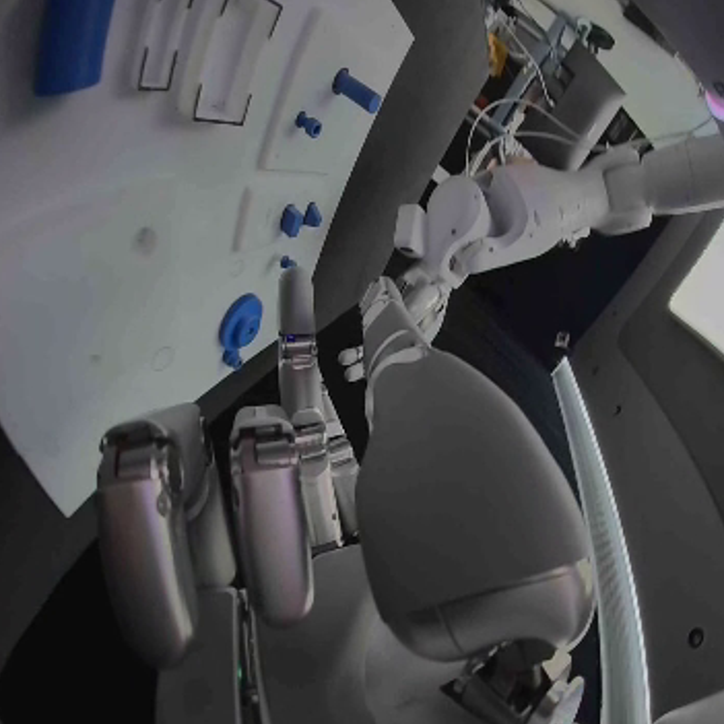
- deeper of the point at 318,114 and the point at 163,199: point at 318,114
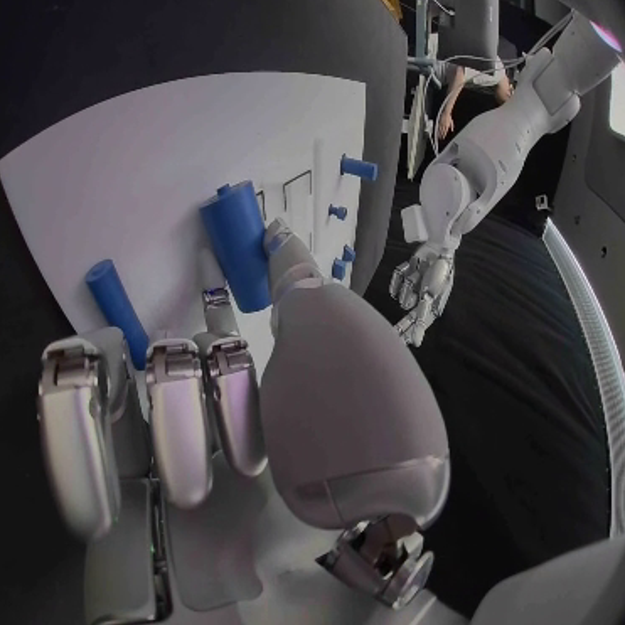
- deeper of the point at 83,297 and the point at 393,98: point at 393,98
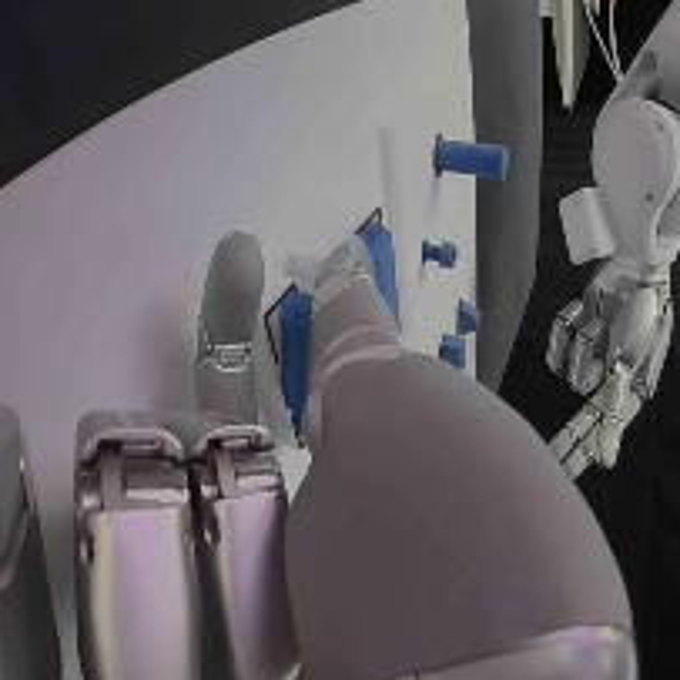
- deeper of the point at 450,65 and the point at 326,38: point at 450,65
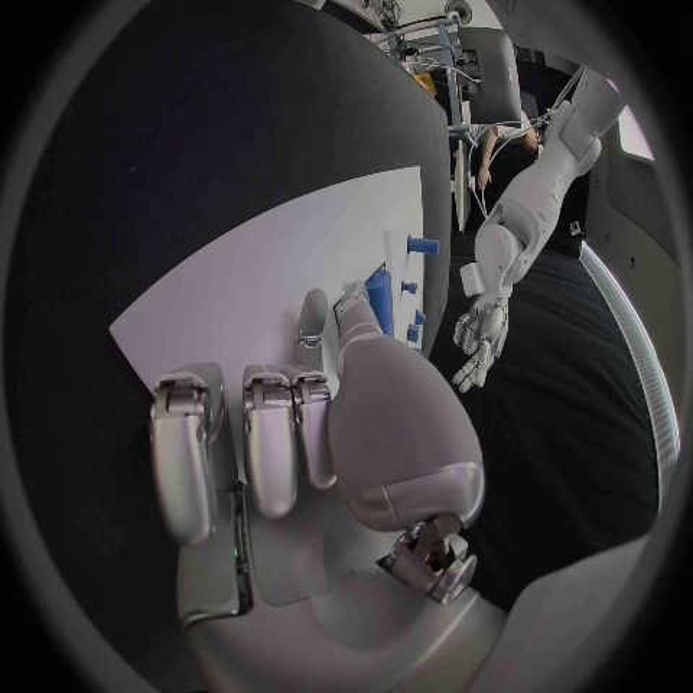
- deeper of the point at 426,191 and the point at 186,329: point at 426,191
